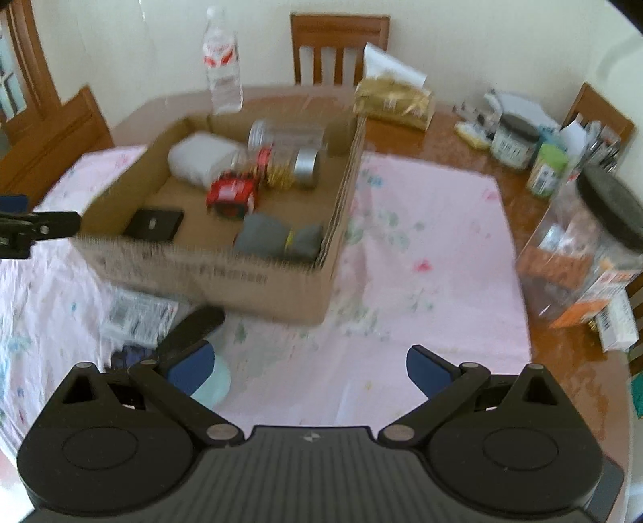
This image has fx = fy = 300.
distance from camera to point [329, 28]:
86.0 cm
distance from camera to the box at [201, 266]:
19.8 cm
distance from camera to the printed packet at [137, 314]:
24.2 cm
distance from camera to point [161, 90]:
120.3 cm
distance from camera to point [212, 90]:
46.3 cm
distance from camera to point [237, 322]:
24.7 cm
